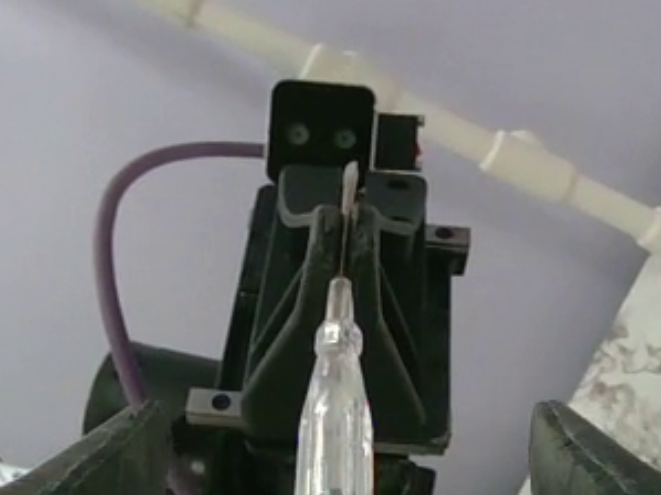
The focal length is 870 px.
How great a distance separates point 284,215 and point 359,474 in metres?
0.137

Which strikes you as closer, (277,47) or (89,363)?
(277,47)

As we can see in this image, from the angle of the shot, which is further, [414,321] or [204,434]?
[204,434]

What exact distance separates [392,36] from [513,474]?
0.419 m

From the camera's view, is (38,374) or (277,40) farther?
(38,374)

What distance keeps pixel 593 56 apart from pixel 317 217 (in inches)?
25.50

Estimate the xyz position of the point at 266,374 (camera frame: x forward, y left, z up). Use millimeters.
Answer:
(230, 17, -34)

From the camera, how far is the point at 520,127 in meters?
0.780

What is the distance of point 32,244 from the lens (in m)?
0.769

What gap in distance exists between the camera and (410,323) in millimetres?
272

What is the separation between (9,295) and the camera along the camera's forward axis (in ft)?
2.535

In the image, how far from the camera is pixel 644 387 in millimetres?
638

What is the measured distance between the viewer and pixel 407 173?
34.0 centimetres

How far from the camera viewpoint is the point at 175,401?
1.112ft

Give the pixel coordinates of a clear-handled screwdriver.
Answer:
(330,469)

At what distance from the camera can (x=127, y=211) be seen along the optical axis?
774 millimetres

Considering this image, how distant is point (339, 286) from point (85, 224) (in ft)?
2.010

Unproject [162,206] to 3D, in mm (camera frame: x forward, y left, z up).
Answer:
(775, 147, 35)
